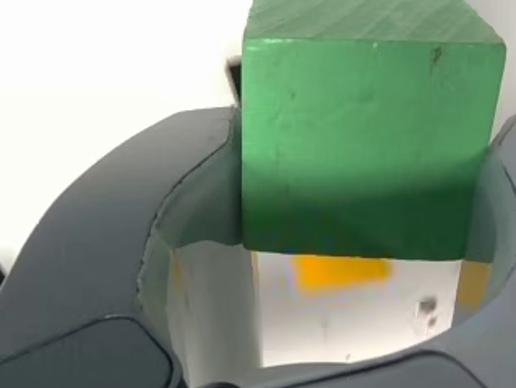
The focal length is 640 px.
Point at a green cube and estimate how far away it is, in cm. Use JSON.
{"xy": [370, 83], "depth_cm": 9.6}
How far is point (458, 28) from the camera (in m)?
0.098
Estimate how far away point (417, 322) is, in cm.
39.4
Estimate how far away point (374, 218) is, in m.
0.105
